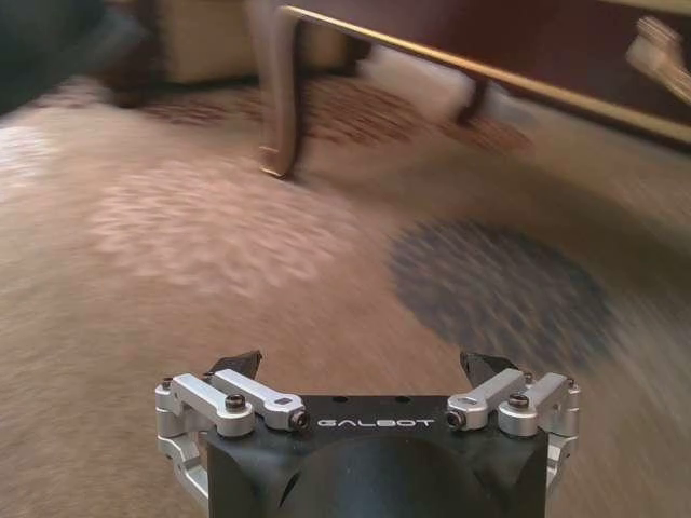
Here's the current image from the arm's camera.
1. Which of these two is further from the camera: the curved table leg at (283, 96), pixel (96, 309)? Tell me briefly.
The curved table leg at (283, 96) sits farther back.
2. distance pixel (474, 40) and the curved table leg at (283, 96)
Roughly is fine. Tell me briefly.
Estimated: 0.41 meters.
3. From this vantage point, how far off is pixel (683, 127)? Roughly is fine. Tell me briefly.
The camera is 0.36 meters from pixel (683, 127).
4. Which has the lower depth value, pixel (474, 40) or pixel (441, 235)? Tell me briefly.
Pixel (474, 40) sits closer.
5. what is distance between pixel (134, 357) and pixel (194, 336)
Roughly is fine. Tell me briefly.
Just about 0.07 meters.
